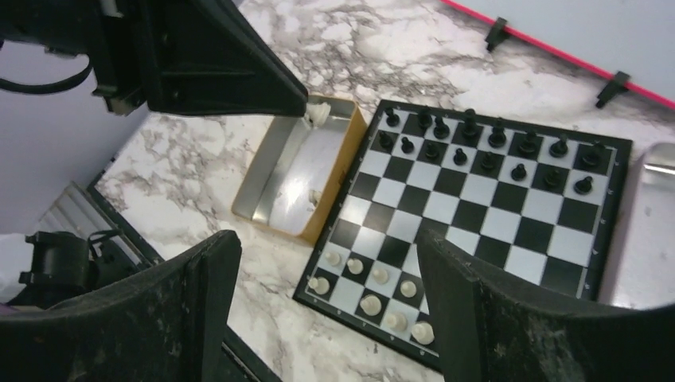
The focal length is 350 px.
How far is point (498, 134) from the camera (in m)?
0.38
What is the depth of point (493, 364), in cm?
7.8
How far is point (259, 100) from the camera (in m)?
0.20
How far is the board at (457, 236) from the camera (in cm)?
35.1
